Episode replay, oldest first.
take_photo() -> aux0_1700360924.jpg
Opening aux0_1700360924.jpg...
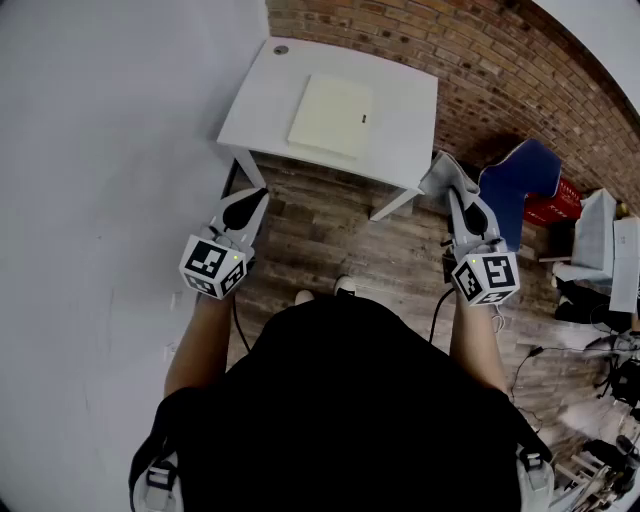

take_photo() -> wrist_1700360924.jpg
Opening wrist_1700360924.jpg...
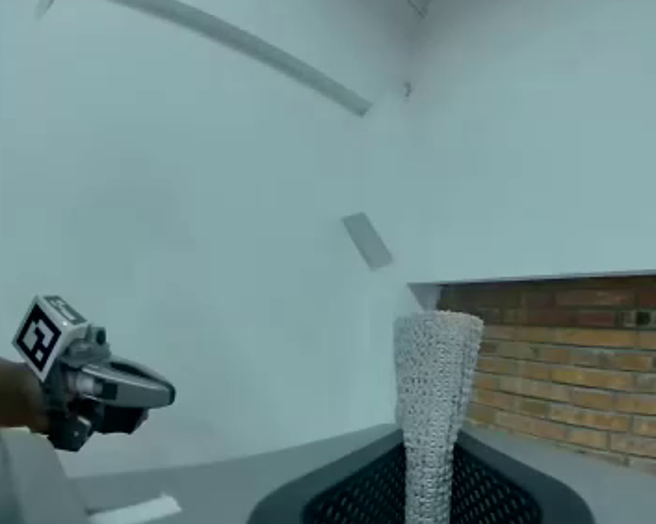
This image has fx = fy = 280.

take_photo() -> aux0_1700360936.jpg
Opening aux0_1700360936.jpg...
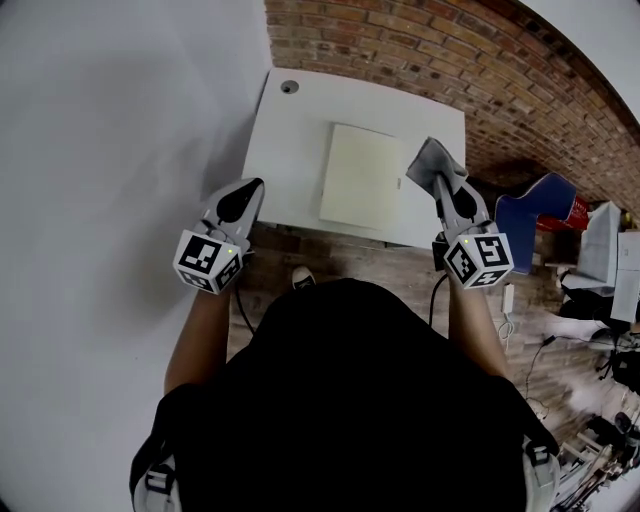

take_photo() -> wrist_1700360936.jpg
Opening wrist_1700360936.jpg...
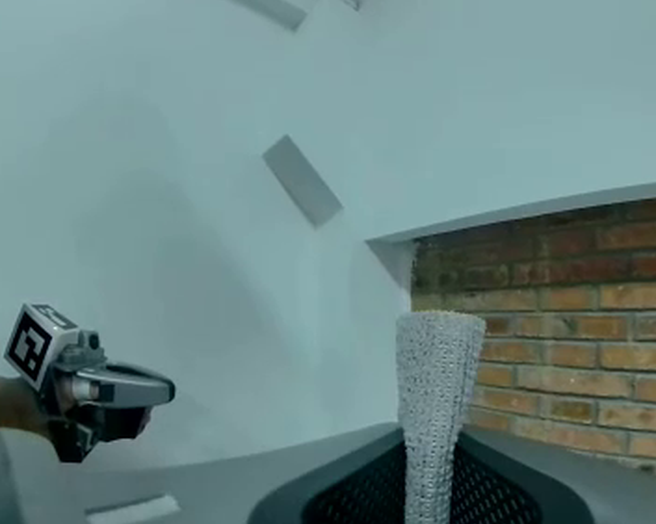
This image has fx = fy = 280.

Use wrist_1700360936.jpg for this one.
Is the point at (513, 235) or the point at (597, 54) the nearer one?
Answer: the point at (597, 54)
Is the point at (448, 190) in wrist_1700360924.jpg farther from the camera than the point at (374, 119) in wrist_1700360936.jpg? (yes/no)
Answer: yes
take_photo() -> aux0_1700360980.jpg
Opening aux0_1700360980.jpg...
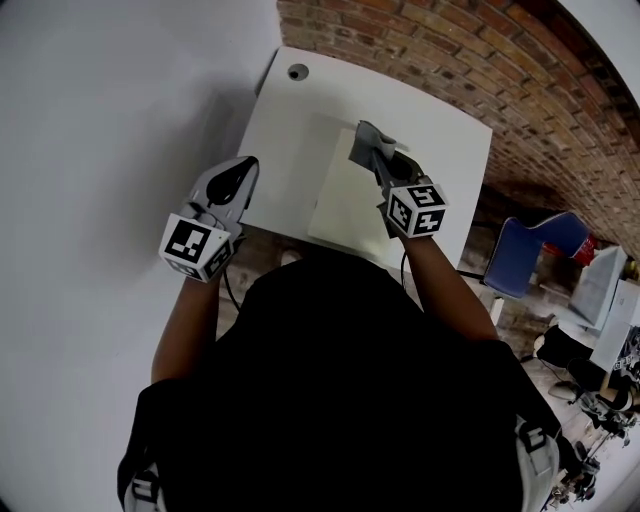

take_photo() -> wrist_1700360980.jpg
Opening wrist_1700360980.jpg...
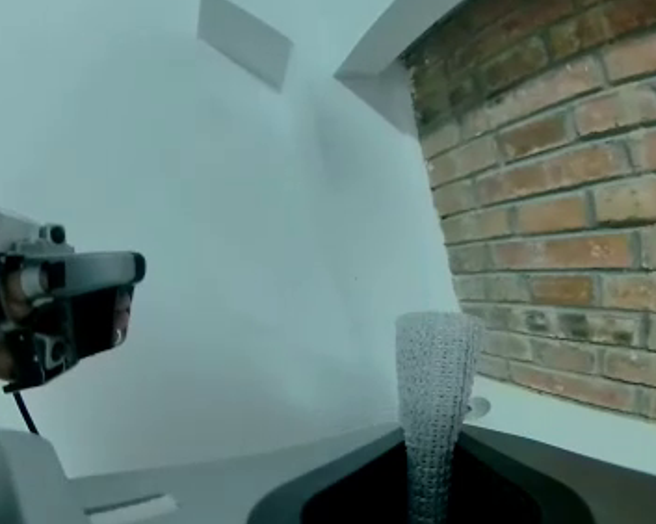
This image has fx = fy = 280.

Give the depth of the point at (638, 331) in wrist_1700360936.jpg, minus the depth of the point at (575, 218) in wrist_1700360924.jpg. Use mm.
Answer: -229 mm
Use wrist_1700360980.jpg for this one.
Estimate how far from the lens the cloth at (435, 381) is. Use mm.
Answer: 80 mm
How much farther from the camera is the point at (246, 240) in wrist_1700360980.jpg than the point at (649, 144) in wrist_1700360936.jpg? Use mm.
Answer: 330 mm
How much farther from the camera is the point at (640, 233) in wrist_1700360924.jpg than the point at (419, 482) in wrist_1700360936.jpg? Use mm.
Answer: 275 mm
